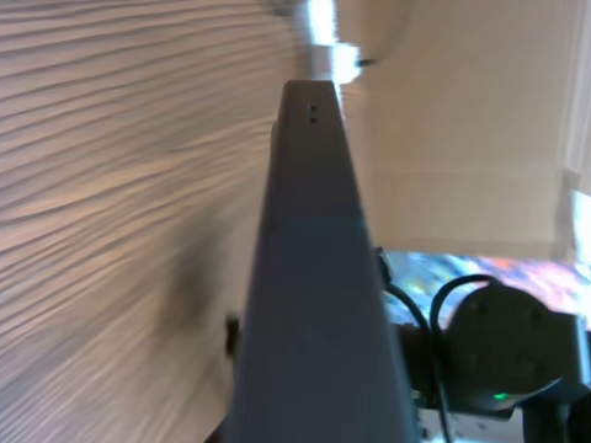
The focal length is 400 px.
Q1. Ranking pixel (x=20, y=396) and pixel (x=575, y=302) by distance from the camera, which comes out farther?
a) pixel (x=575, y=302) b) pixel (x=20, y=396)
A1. a

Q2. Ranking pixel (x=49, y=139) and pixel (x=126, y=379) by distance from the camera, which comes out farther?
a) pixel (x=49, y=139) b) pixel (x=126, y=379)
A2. a

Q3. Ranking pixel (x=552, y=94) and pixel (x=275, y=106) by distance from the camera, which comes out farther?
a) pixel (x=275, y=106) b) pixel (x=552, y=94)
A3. b

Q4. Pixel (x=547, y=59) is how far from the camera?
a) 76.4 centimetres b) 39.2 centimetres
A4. a

